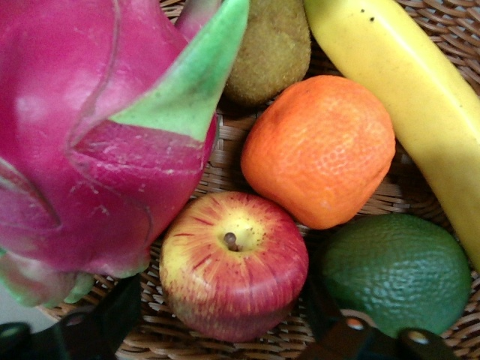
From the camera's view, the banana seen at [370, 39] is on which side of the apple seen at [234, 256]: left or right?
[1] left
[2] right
2
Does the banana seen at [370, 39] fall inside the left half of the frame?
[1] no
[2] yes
1
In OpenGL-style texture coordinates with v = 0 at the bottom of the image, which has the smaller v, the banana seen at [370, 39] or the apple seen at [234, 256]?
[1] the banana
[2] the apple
2
